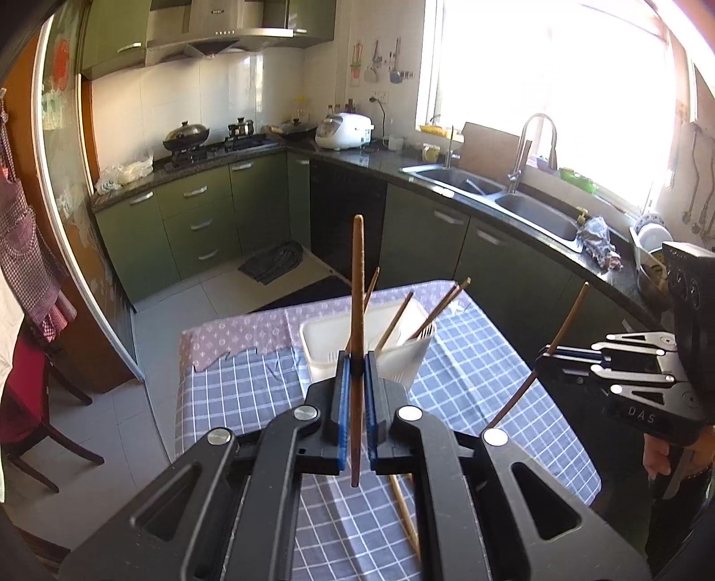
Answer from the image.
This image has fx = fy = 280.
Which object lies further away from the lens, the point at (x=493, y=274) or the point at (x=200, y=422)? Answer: The point at (x=493, y=274) is the more distant one.
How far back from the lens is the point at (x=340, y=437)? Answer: Roughly 0.074m from the viewpoint.
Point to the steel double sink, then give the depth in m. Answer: (x=500, y=197), 0.968m
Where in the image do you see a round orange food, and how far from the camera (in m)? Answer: No round orange food in view, so I can't say.
